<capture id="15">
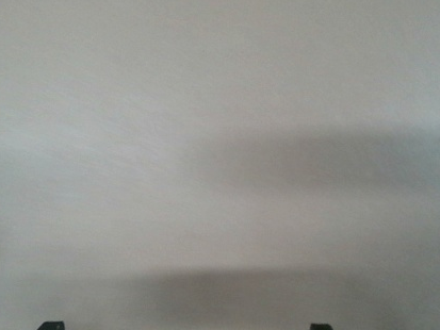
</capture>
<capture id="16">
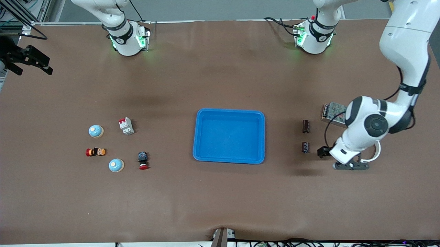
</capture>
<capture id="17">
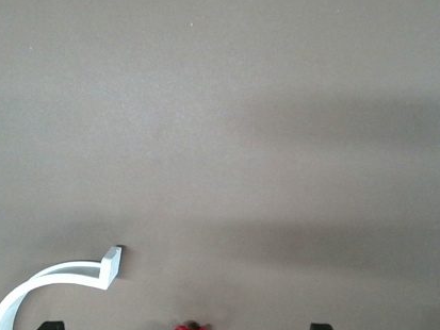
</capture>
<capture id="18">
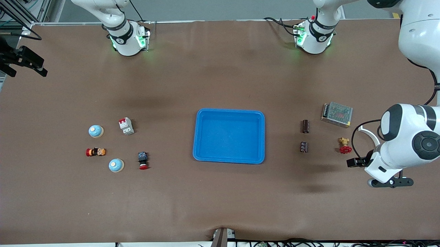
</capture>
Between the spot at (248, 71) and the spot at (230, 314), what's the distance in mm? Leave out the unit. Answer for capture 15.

132

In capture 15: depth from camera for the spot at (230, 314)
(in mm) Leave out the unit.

223

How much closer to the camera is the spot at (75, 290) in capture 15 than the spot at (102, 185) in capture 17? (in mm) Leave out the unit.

91

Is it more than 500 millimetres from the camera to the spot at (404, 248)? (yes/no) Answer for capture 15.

no

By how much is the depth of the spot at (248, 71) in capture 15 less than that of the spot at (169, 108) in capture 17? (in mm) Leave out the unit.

87

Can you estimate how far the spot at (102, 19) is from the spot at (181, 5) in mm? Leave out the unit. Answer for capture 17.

60

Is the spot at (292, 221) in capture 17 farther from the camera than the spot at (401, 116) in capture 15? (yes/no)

yes

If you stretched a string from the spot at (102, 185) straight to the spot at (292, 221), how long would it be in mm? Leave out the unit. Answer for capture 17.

147

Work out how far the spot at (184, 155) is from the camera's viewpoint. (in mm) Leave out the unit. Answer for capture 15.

222

